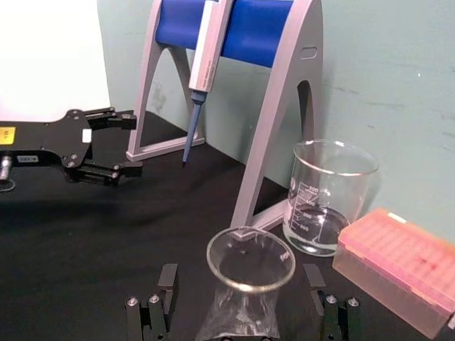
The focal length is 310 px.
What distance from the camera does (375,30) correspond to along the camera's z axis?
0.340m

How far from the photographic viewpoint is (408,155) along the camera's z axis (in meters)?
0.348

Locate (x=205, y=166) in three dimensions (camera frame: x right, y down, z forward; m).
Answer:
(-0.040, -0.007, 0.560)

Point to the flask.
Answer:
(249,264)

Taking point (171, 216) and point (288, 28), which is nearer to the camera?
point (288, 28)

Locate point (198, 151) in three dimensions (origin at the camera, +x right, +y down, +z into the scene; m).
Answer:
(-0.058, -0.037, 0.614)

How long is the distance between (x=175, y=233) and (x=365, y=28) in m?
0.330

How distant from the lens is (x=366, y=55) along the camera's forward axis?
35.6 centimetres

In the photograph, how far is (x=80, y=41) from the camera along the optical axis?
922 mm

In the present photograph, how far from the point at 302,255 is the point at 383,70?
23.2 cm

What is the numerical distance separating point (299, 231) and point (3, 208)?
1.299 feet

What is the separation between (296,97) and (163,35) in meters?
0.227

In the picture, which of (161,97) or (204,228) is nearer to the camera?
(204,228)

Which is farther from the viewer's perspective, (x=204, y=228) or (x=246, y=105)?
(x=246, y=105)

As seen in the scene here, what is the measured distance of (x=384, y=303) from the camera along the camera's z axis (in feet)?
1.017

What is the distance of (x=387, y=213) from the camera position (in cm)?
36.3

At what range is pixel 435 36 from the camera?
29.9 cm

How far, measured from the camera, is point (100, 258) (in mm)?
343
